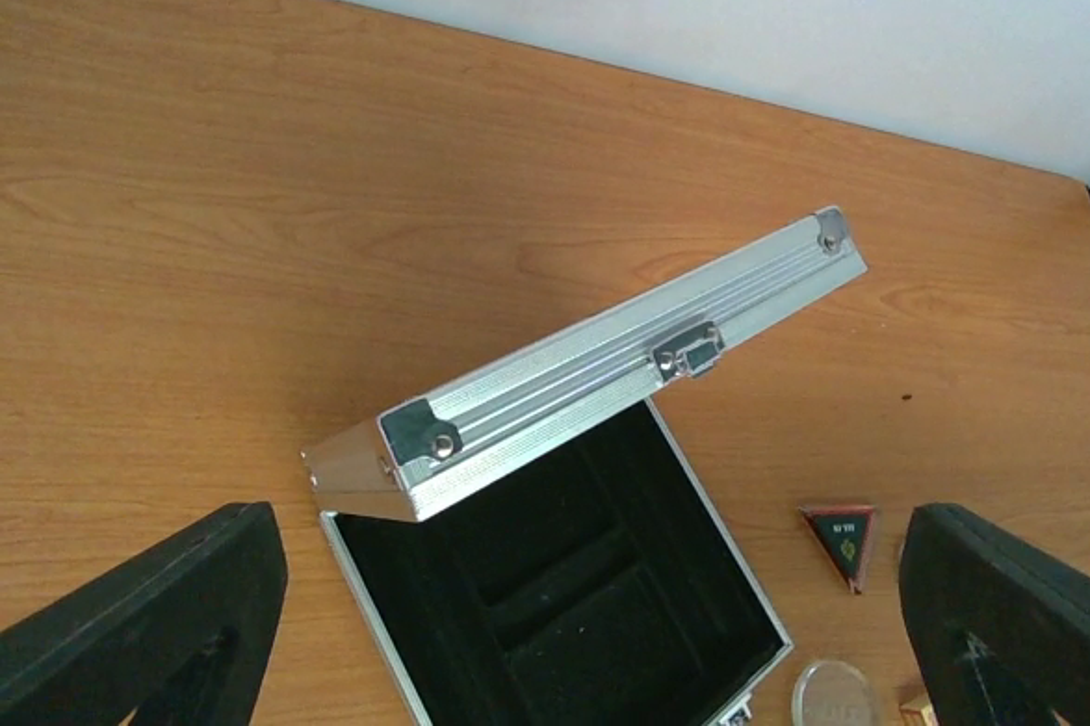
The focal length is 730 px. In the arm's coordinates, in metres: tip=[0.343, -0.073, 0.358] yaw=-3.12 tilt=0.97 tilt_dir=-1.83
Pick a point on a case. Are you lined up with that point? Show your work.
Case: at (539, 557)
Going straight down, the gripper lands at: (339, 632)
Offset right in the image ≈ 0.103 m
Offset up in the image ≈ 0.041 m
Image right, in the arm's axes = (cos(yaw), sin(yaw)) = (cos(-3.12), sin(-3.12)) = (-1.000, -0.022)
Image up, in the arm's axes = (-sin(yaw), cos(yaw)) = (0.022, -1.000)
Move = offset right × image right + offset up × image up = 0.103 × (-1.000, -0.022) + 0.041 × (0.022, -1.000) = (-0.102, -0.043) m
New position = tip + move = (0.343, -0.073) + (-0.102, -0.043) = (0.241, -0.116) m
Length of the move = √((-0.102)² + (-0.043)²) = 0.111 m
Lined up (within 0.02 m)? 0.111 ≥ 0.02, so no
